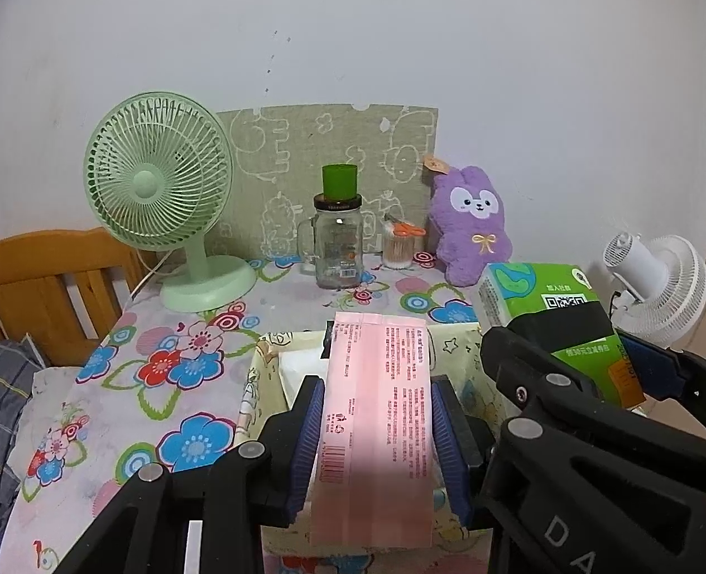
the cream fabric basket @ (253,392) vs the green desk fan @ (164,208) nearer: the cream fabric basket
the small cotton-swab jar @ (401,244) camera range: 0.573 metres
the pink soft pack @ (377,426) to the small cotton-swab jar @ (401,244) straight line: 0.485 metres
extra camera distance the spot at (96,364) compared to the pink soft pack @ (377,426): 0.257 metres
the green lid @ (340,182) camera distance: 0.468 metres
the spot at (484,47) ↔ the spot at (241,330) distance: 0.630 metres
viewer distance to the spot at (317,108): 0.531 metres
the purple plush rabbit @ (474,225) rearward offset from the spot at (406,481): 0.428 metres
